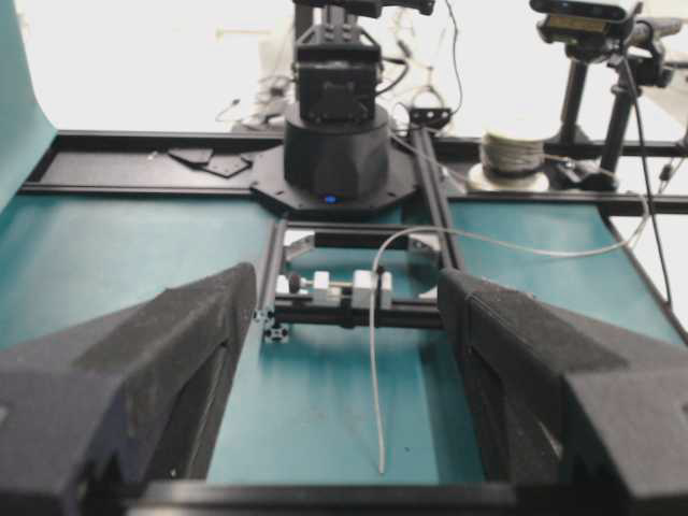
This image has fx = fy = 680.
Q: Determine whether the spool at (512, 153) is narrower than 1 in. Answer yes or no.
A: No
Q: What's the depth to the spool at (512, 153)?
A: 32.5 in
